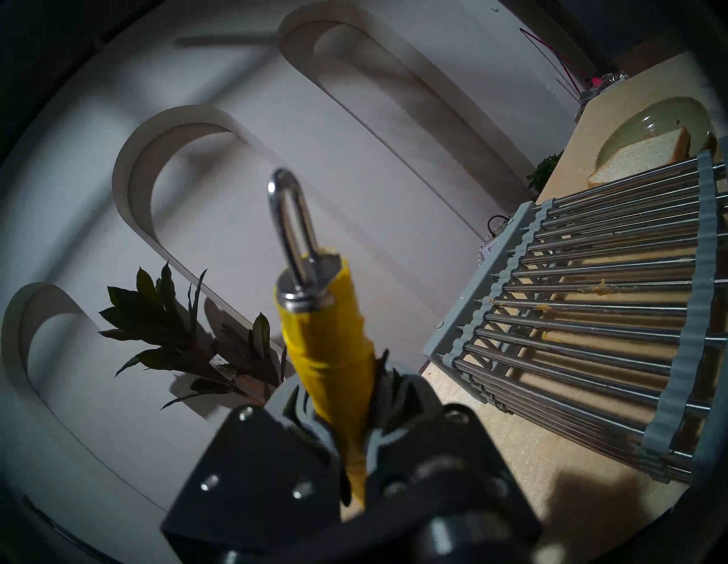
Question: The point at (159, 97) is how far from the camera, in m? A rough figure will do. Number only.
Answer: 1.3

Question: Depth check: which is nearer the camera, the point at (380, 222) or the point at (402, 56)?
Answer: point at (380, 222)

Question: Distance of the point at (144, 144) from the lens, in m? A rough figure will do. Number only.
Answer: 1.4

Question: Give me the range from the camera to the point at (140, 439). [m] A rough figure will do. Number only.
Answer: 1.3

